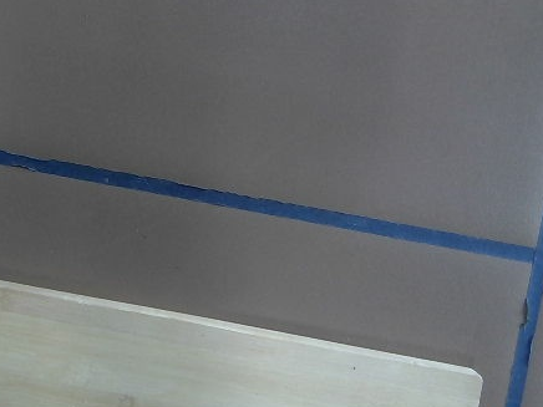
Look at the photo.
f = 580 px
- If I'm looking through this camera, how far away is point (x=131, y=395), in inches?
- Roughly 14.3 in.
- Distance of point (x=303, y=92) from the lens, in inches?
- Roughly 14.9 in.
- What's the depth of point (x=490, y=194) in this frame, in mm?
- Roughly 388 mm.
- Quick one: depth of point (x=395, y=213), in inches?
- Roughly 15.1 in.
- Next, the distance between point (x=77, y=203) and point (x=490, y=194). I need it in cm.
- Roughly 27.0 cm.
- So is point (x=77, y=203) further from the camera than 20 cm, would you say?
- Yes.
